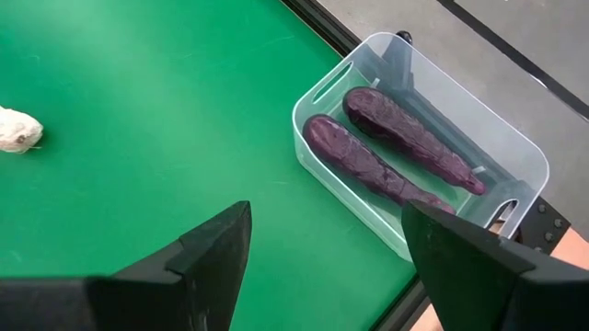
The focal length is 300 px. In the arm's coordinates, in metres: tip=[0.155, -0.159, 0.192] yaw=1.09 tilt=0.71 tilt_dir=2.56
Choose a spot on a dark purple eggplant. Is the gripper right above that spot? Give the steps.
Dark purple eggplant: pixel (377, 115)
Where the gripper would land: (287, 252)
Offset right in the image ≈ 0.085 m
Offset up in the image ≈ 0.129 m
Image right, in the arm's axes = (cos(yaw), sin(yaw)) = (cos(1.09), sin(1.09)) = (0.462, 0.887)
Image up, in the arm's axes = (-sin(yaw), cos(yaw)) = (-0.887, 0.462)
Move = offset right × image right + offset up × image up = 0.085 × (0.462, 0.887) + 0.129 × (-0.887, 0.462) = (-0.075, 0.135) m
Goal = tip + move = (0.155, -0.159) + (-0.075, 0.135) = (0.080, -0.024) m
Distance to move = √((-0.075)² + 0.135²) = 0.154 m
Lined up (within 0.02 m)? 0.154 ≥ 0.02, so no
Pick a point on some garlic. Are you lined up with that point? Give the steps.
Garlic: pixel (21, 129)
Where the gripper would land: (287, 252)
Offset right in the image ≈ -0.251 m
Offset up in the image ≈ 0.107 m
Image right, in the arm's axes = (cos(yaw), sin(yaw)) = (cos(1.09), sin(1.09)) = (0.462, 0.887)
Image up, in the arm's axes = (-sin(yaw), cos(yaw)) = (-0.887, 0.462)
Move = offset right × image right + offset up × image up = -0.251 × (0.462, 0.887) + 0.107 × (-0.887, 0.462) = (-0.211, -0.173) m
Goal = tip + move = (0.155, -0.159) + (-0.211, -0.173) = (-0.056, -0.332) m
Distance to move = √((-0.211)² + (-0.173)²) = 0.273 m
Lined up (within 0.02 m)? 0.273 ≥ 0.02, so no
